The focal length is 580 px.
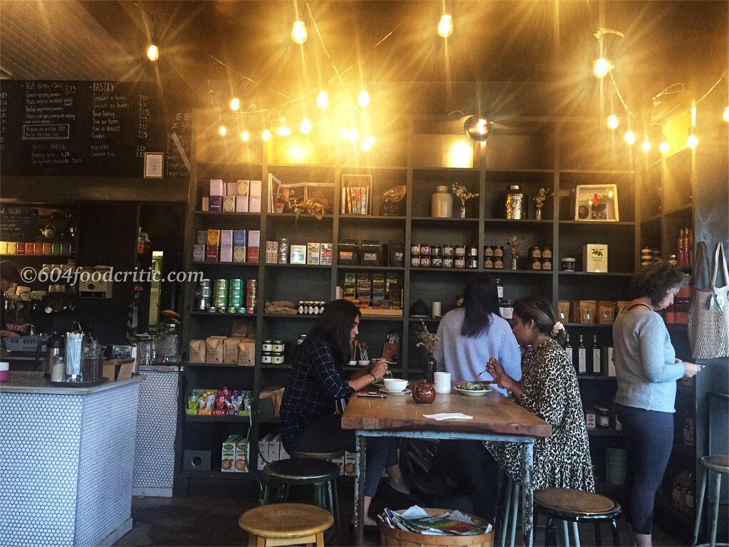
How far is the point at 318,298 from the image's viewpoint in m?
5.12

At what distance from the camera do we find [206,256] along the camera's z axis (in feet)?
15.8

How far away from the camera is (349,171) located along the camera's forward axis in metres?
4.93

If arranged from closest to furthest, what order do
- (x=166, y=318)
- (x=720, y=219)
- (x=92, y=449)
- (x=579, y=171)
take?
1. (x=92, y=449)
2. (x=720, y=219)
3. (x=579, y=171)
4. (x=166, y=318)

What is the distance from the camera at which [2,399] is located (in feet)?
9.93

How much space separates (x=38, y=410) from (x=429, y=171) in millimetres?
3249

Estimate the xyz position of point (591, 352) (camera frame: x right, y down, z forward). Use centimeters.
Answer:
(186, 65, 479)

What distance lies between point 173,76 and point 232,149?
913mm

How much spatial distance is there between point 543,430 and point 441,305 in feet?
9.21

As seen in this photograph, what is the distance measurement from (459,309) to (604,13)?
2.23 m

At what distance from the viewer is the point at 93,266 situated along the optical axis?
265 inches

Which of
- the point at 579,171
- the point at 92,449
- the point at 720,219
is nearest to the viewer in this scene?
the point at 92,449

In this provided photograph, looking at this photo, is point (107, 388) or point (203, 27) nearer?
point (107, 388)

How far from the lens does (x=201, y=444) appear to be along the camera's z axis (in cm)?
476

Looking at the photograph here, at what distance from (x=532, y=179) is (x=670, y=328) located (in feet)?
5.45

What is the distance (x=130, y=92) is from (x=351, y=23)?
2449 mm

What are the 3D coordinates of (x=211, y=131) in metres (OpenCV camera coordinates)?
(-1.29, -1.20, 4.93)

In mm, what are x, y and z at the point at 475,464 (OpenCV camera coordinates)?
(595, 1017, 3119)

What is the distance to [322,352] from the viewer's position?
3223 millimetres

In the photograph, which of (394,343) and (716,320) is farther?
(394,343)

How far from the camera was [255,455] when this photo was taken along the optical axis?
455cm

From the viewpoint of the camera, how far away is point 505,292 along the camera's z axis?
5.07m

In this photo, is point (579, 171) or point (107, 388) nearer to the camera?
point (107, 388)
